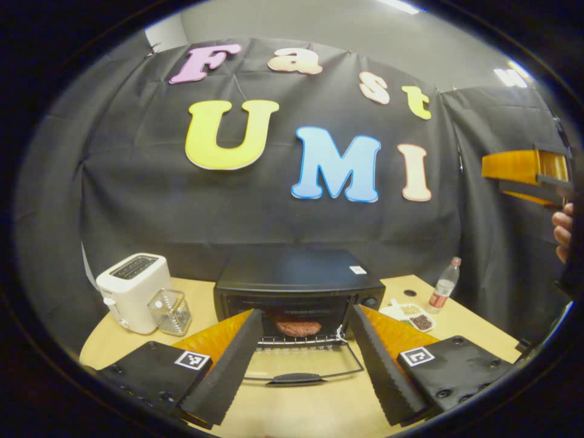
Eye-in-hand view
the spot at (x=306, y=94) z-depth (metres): 0.628
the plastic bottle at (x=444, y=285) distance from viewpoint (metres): 0.411
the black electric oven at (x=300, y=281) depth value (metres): 0.375
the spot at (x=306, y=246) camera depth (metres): 0.714
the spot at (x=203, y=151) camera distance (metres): 0.596
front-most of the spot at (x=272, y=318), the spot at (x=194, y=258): spot at (x=272, y=318)
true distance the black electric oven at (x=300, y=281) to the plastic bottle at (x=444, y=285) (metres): 0.441
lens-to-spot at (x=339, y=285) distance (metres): 0.358
